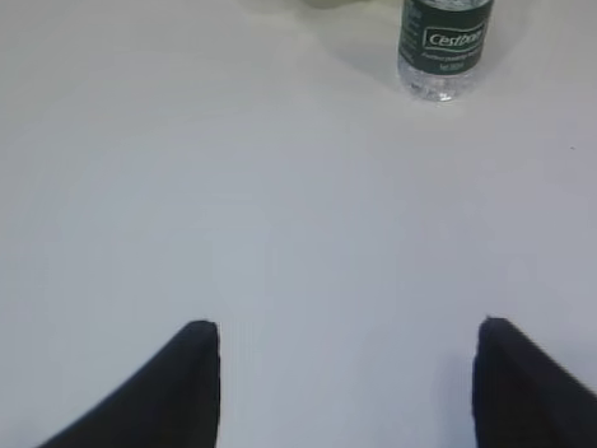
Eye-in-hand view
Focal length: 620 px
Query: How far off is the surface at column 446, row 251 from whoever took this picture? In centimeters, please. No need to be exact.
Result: 38
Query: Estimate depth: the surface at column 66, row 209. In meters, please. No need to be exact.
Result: 0.42
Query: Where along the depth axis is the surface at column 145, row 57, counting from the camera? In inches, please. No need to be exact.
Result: 20
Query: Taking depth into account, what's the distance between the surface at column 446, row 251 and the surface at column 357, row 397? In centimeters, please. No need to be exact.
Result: 11
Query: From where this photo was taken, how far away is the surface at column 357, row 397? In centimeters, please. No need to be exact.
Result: 34
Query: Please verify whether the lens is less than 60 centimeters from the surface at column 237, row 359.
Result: yes
